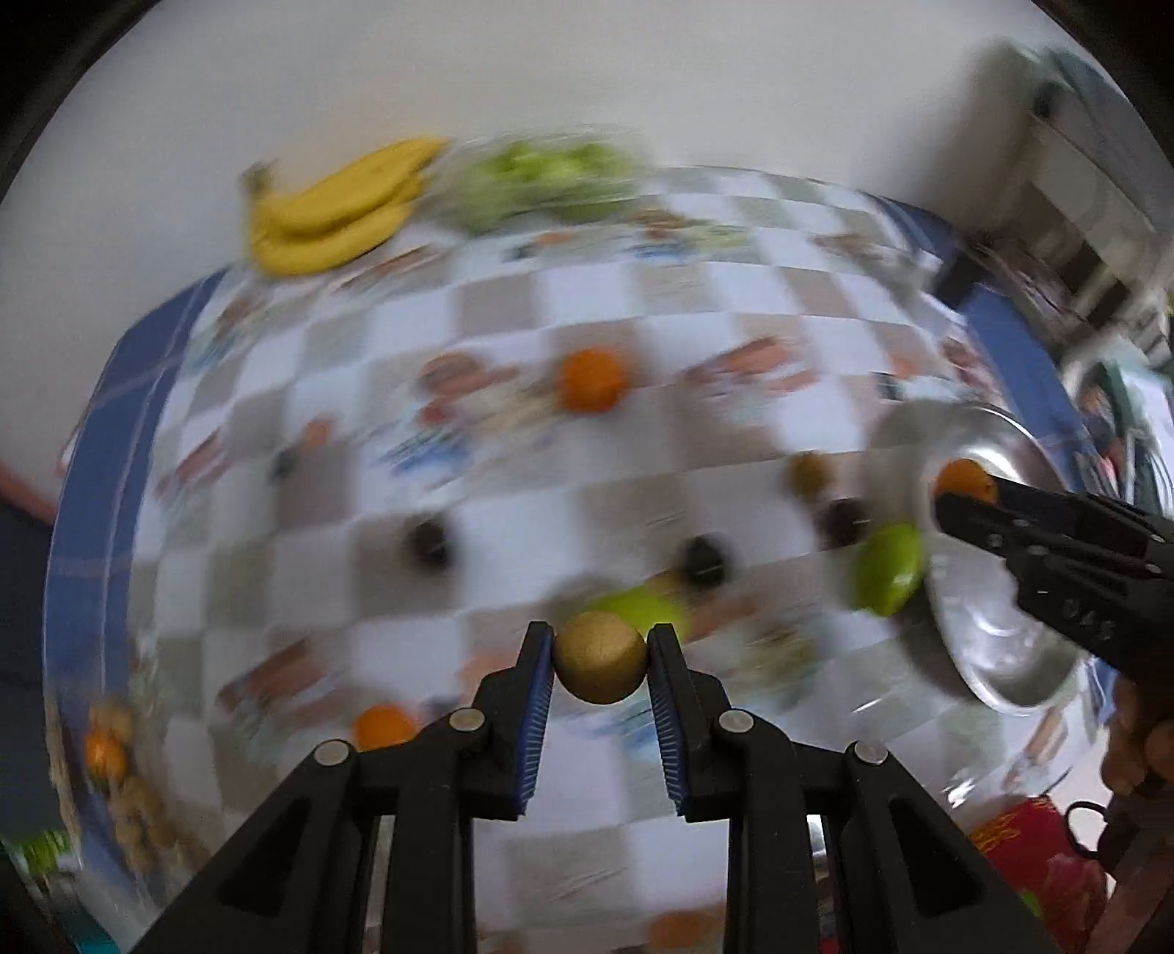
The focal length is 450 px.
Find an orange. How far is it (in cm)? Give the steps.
Position in the image: (593, 376)
Endpoints: (558, 380), (629, 380)
Apparent span = 629 − 558 = 71 px
Actual span ≈ 4.0 cm
Depth = focal length × actual span / apparent span = 450 × 4.0 / 71 = 25.4 cm
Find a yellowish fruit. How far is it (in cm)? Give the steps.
Position in the image: (601, 657)
Endpoints: (566, 625), (633, 691)
Apparent span = √((633 − 566)² + (691 − 625)²) = 94 px
Actual span ≈ 2.4 cm
Depth = focal length × actual span / apparent span = 450 × 2.4 / 94 = 11.5 cm
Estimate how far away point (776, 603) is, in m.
0.230
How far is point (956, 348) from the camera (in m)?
0.307
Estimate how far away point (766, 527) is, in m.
0.245
